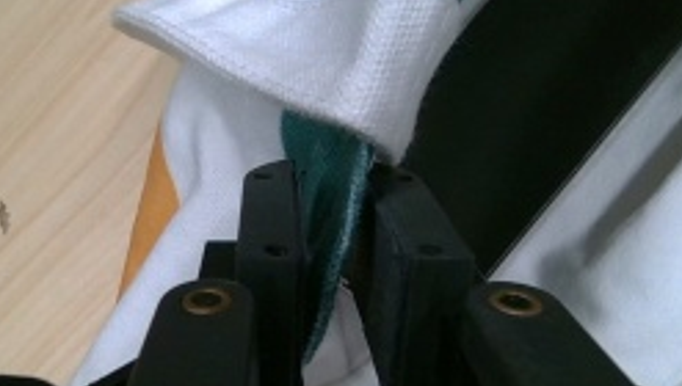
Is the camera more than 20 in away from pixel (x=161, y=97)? No
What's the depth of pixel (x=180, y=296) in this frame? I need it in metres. It's about 0.077 m away.
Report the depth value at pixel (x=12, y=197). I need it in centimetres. 25.5 cm from the camera.
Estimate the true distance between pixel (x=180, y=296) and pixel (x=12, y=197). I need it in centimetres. 21.9 cm
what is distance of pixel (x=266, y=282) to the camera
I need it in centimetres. About 8.2 cm from the camera.
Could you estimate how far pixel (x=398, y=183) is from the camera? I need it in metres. 0.106 m.
